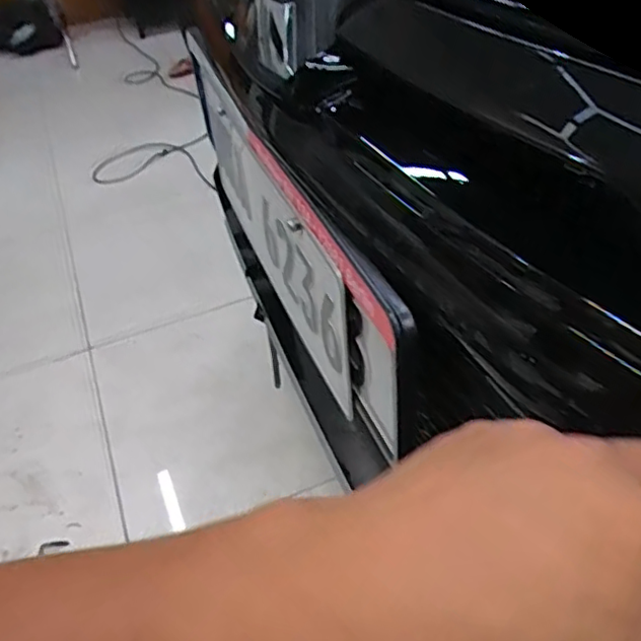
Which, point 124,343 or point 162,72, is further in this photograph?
point 162,72

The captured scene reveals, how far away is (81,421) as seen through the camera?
1.453 meters

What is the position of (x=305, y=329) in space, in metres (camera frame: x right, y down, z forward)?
(-0.011, 0.007, 0.504)

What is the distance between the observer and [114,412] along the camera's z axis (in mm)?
1467

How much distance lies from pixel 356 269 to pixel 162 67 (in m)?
2.301

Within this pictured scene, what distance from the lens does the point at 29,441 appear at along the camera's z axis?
1.406 m

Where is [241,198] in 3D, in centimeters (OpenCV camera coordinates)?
(-7.5, -11.7, 62.0)

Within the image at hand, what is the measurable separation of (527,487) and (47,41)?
2.569 m

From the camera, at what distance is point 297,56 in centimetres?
41.2

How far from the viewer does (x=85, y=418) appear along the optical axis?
4.774 feet

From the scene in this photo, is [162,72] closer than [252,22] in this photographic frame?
No

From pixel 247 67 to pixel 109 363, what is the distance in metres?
1.101

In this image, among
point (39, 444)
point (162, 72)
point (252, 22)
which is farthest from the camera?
point (162, 72)

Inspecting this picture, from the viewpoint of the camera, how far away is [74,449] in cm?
144.7

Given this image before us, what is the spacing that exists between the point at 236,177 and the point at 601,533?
50.3 centimetres

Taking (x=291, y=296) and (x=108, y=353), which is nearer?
(x=291, y=296)

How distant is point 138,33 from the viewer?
8.112 feet

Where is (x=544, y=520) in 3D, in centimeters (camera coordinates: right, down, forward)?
(5.9, 5.3, 17.2)

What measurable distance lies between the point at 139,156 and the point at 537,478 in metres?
2.026

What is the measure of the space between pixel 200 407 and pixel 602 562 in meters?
1.391

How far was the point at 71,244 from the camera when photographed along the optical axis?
1.705 meters

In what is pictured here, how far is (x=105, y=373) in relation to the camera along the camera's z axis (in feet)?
4.788

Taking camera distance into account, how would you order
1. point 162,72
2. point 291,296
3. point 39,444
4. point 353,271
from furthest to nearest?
point 162,72, point 39,444, point 291,296, point 353,271
